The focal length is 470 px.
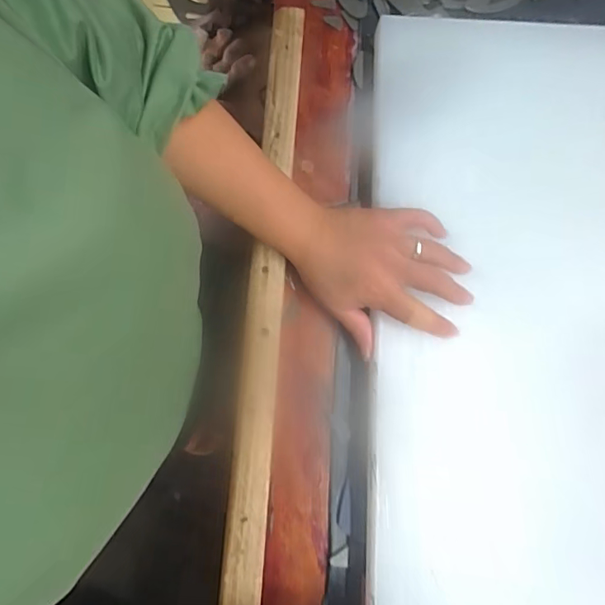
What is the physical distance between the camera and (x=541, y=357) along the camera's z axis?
0.590 meters

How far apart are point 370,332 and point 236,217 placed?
14.9 cm

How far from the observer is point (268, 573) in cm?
42.9

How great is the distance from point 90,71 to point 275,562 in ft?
1.327

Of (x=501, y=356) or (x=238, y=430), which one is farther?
(x=501, y=356)

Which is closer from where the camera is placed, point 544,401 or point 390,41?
point 390,41

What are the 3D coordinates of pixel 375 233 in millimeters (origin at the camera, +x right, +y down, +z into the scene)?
(58, -60, 387)

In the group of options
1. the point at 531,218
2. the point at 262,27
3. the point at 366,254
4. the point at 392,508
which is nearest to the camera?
the point at 366,254

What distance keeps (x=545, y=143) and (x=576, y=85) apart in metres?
0.069

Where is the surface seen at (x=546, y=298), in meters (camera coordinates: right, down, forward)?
(0.285, -0.012, 0.597)

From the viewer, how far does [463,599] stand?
0.476 m

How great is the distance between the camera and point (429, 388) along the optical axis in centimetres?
60.3

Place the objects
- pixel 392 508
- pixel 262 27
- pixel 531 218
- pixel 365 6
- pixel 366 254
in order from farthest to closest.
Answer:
pixel 262 27
pixel 531 218
pixel 392 508
pixel 365 6
pixel 366 254

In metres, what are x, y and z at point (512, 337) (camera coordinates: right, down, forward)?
(0.248, 0.035, 0.612)

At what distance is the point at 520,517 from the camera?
0.524 meters

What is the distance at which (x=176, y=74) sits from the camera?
29.7 centimetres

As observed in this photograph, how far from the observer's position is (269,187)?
1.253 ft

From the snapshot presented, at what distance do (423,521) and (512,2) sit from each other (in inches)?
21.52

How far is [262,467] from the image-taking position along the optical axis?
16.04 inches

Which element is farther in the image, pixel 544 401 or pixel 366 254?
pixel 544 401

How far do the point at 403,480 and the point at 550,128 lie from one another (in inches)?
16.51

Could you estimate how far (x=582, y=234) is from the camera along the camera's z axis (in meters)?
0.571

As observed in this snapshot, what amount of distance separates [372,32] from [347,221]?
0.739 ft
